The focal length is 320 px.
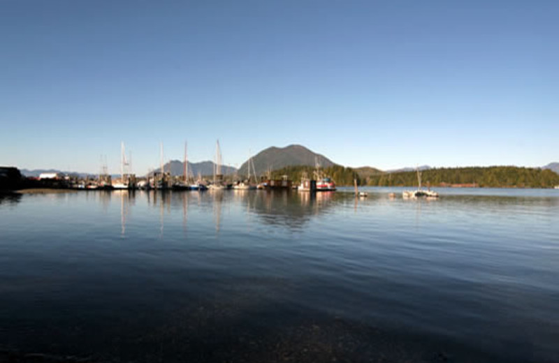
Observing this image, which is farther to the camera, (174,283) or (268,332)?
(174,283)

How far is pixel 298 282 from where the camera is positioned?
15.3 meters

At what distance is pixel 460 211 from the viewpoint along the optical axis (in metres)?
63.9

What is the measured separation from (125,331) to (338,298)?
7.92 metres

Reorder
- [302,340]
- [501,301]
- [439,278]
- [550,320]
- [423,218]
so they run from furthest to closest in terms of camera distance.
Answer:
[423,218], [439,278], [501,301], [550,320], [302,340]

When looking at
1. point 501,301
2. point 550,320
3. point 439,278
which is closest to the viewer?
point 550,320

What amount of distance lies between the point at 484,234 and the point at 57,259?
37622 mm

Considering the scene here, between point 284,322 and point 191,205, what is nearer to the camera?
point 284,322

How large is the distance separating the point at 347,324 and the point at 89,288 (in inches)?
437

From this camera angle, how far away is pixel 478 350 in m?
8.98

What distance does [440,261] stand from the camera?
20.7 m

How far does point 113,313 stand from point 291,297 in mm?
6618

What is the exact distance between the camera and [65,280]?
15.0 m

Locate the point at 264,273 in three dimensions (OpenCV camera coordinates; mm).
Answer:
(-789, 4864, 16656)

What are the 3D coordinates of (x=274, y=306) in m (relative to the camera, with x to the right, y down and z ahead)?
(-0.20, 4.74, 11.97)

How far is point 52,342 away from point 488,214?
212ft

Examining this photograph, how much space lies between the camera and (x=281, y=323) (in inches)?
410

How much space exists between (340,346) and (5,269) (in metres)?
18.2

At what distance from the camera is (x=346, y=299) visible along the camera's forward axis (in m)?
12.9

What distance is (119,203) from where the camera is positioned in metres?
72.6

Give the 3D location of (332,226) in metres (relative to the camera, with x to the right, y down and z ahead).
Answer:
(6.39, 5.38, 37.88)

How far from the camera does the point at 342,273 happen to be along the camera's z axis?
17.0m

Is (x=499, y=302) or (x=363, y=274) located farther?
(x=363, y=274)
